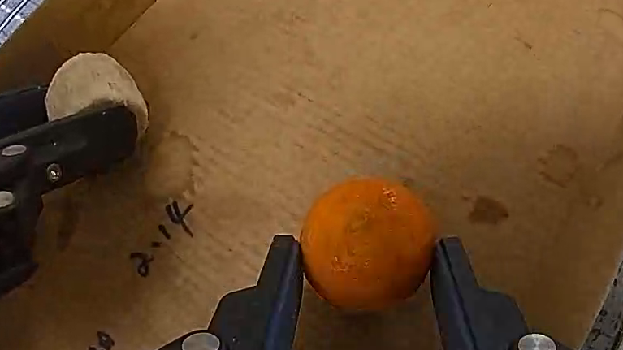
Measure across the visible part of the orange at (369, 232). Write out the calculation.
True size ≈ 3.2 cm
Edge pixels: (351, 309), (382, 179)
Apparent size = √((382 − 351)² + (309 − 179)²) = 134 px
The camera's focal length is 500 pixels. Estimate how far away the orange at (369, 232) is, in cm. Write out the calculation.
Distance from the camera = focal length × true size / apparent size = 500 × 3.2 / 134 = 11.9 cm
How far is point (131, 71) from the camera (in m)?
0.186
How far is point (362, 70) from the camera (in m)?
0.172
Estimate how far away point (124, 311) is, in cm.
13.4
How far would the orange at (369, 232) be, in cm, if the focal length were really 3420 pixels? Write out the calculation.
Distance from the camera = focal length × true size / apparent size = 3420 × 3.2 / 134 = 81.7 cm
